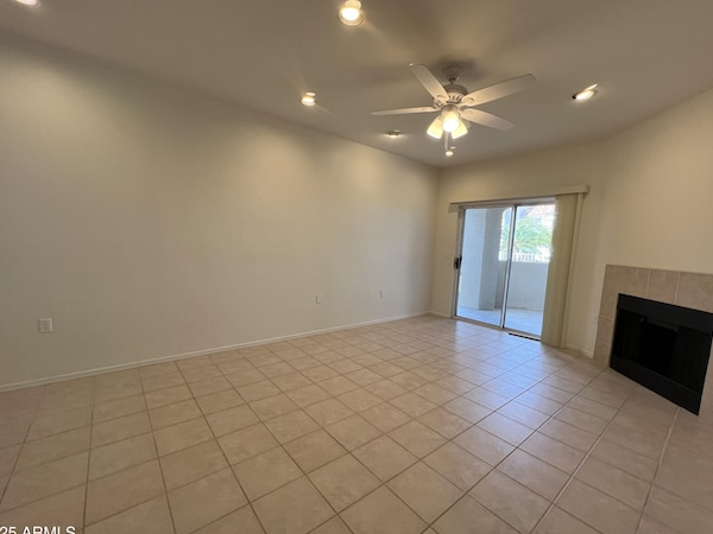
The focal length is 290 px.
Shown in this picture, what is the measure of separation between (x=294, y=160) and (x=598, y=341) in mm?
4330

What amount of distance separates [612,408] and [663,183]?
2.22 metres

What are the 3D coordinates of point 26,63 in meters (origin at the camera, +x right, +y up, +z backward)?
(-2.54, 1.57, -2.35)

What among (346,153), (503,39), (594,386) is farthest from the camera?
(346,153)

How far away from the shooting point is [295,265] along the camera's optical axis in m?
3.89

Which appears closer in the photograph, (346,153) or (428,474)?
(428,474)

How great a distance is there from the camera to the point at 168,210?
9.81 ft

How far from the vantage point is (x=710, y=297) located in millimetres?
2374

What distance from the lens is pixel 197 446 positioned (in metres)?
1.84

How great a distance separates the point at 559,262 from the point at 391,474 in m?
3.68

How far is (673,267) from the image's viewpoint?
269cm

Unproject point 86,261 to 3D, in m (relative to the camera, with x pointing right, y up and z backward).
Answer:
(-2.39, 0.04, -2.64)

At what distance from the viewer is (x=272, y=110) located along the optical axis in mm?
3396

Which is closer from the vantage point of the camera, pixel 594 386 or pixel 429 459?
pixel 429 459

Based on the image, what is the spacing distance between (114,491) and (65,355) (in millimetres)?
1749

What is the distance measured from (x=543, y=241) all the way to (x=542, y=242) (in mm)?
32

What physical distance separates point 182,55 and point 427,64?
196 cm

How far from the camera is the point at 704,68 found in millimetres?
2189

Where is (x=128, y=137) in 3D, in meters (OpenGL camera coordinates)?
(-2.08, 1.19, -2.76)

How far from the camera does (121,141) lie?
2.73 meters

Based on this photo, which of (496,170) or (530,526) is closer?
(530,526)

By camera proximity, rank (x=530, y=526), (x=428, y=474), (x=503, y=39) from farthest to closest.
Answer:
1. (x=503, y=39)
2. (x=428, y=474)
3. (x=530, y=526)

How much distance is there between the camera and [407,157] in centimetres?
496
